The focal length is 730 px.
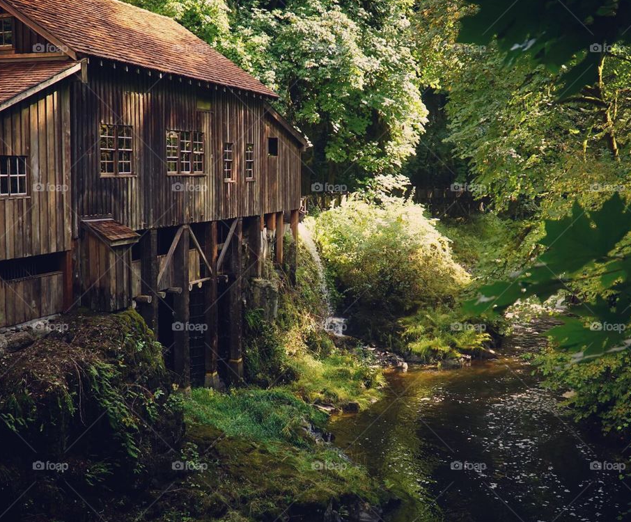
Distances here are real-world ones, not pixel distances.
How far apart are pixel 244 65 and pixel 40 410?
18402 mm

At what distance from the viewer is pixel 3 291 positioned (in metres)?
13.1

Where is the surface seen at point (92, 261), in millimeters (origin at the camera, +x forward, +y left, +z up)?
(14922, 4539, -7)

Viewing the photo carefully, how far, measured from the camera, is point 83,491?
482 inches

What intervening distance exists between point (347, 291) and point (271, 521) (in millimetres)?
15080

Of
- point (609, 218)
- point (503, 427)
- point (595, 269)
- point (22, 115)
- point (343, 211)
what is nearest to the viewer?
point (609, 218)

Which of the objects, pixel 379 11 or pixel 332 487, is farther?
pixel 379 11

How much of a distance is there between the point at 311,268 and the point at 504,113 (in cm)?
1281

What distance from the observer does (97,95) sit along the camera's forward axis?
1541 centimetres

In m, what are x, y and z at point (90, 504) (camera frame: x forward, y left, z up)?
(12.26, 3.74, -4.06)

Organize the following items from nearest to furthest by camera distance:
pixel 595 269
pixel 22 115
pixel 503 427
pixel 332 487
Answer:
1. pixel 595 269
2. pixel 22 115
3. pixel 332 487
4. pixel 503 427

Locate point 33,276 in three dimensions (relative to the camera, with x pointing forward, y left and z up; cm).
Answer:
(1376, 528, -29)

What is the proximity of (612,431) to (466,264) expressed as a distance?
56.3 feet

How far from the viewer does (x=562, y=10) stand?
1946 mm

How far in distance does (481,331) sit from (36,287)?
56.3 ft

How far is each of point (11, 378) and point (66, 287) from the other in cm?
315

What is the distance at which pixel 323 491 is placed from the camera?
15.3 meters

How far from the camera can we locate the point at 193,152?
19.3 meters

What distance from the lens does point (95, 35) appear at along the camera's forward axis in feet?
52.2

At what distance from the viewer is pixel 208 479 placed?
571 inches

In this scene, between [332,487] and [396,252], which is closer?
[332,487]

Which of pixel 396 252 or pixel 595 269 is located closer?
pixel 595 269

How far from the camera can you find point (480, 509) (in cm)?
1516
